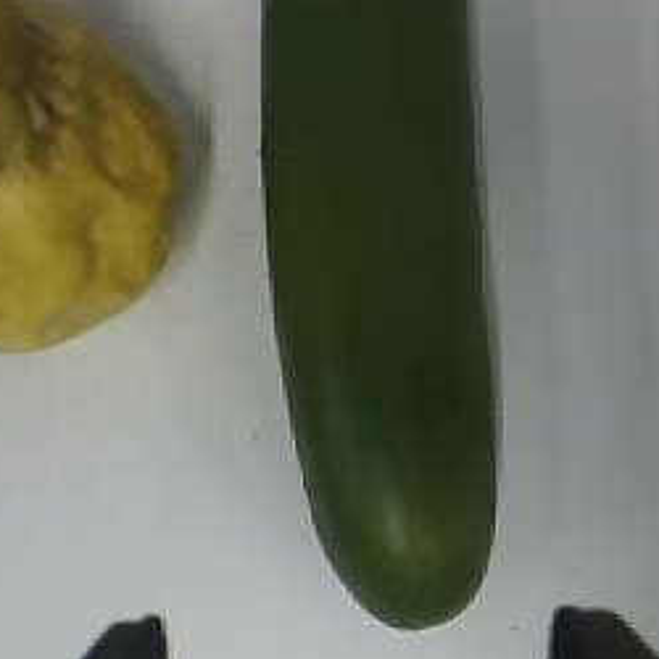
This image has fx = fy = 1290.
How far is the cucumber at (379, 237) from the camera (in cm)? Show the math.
True size ≈ 4.6 cm
Endpoints: (266, 245), (484, 231)
Size in pixels = √((484 - 266)² + (245 - 231)²) = 218 px
Distance from the camera = focal length · true size / size in pixels = 1290 · 4.6 / 218 = 27.2 cm
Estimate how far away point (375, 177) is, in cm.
25.8
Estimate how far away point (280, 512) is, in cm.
29.7
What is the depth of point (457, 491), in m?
0.258
